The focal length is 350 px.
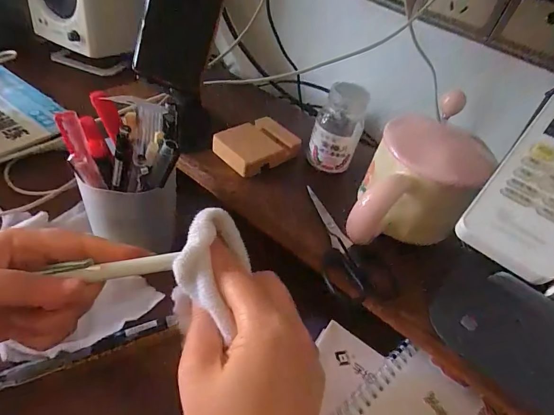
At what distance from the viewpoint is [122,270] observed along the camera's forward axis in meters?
0.215

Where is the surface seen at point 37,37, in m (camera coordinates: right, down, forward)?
(-0.372, -0.266, 0.544)

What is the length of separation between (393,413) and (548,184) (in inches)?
7.28

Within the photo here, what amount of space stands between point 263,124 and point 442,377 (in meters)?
0.292

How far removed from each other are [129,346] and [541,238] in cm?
29.2

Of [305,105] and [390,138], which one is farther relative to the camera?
[305,105]

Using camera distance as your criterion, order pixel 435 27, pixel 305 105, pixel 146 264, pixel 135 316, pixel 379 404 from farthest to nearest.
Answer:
1. pixel 305 105
2. pixel 435 27
3. pixel 135 316
4. pixel 379 404
5. pixel 146 264

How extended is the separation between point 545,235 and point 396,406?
157mm

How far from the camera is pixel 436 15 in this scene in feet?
1.278

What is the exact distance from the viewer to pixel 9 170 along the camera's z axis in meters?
0.371

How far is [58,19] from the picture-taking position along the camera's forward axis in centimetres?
51.3

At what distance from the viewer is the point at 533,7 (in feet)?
1.114

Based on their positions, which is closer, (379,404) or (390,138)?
(379,404)

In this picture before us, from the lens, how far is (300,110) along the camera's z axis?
495mm

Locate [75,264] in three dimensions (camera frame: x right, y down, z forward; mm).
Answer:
(-121, 35, 210)

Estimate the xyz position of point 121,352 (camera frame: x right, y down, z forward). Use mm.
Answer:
(-123, 114, 275)

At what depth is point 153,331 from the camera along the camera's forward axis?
0.945 feet

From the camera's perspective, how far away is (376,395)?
26.1 cm

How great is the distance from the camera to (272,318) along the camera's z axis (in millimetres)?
173

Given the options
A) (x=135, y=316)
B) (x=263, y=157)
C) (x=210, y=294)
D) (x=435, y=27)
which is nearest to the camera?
(x=210, y=294)

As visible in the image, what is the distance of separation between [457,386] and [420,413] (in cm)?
4.0

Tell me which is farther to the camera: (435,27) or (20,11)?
(20,11)

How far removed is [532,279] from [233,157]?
10.45 inches
